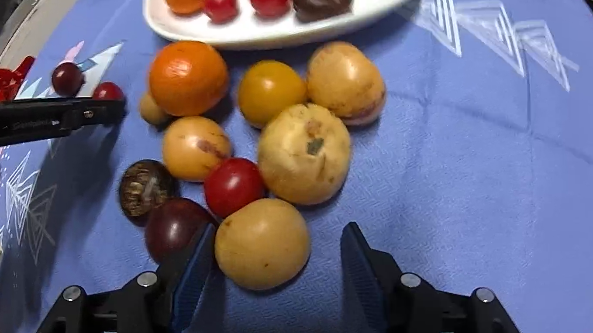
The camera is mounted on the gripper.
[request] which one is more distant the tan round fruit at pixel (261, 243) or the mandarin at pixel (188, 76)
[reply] The mandarin.
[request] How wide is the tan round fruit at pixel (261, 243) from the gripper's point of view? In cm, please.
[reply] 4.3 centimeters.
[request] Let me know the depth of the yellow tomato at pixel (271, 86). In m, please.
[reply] 0.133 meters.
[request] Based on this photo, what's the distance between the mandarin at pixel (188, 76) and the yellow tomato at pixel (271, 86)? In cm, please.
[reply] 4.4 centimeters.
